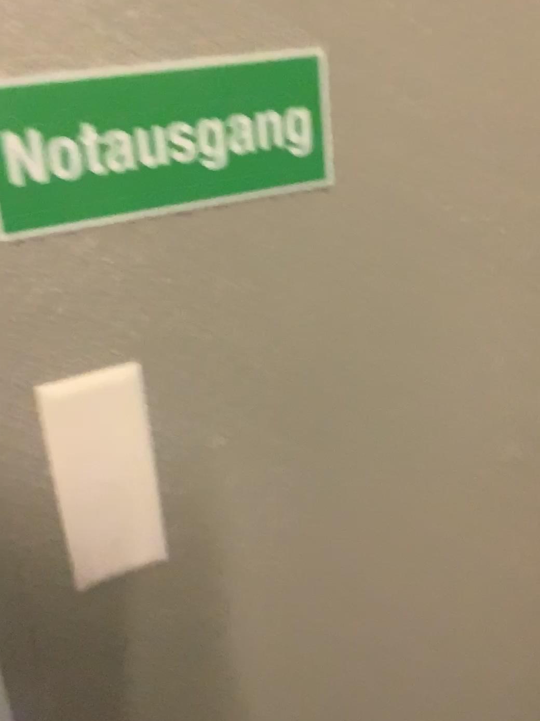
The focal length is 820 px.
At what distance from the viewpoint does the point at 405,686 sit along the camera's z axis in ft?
3.31

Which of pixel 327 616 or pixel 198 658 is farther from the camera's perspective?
pixel 327 616

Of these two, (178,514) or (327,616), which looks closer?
(178,514)

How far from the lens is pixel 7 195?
64 centimetres

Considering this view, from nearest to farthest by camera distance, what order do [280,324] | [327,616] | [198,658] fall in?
[280,324]
[198,658]
[327,616]

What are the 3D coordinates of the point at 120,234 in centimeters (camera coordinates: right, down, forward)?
(-12, -11, 69)

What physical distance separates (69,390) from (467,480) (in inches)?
18.5

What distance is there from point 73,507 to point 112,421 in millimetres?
86

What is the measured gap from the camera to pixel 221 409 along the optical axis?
0.79 m

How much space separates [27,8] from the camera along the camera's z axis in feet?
1.97

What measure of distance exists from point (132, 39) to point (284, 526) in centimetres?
50

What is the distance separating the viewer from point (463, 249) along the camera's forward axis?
83 cm

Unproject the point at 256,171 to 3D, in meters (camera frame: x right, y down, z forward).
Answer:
(-0.01, -0.17, 0.72)

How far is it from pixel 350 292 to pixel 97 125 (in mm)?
290

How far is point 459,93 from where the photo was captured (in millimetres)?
765

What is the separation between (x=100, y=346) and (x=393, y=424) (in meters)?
0.33

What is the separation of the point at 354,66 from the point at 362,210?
13cm

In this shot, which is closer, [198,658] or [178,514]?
[178,514]

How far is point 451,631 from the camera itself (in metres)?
1.01

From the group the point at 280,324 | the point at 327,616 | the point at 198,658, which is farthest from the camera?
the point at 327,616

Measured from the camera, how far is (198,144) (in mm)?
687

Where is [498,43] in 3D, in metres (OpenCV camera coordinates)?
(0.22, -0.30, 0.76)

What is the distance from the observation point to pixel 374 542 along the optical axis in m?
0.92
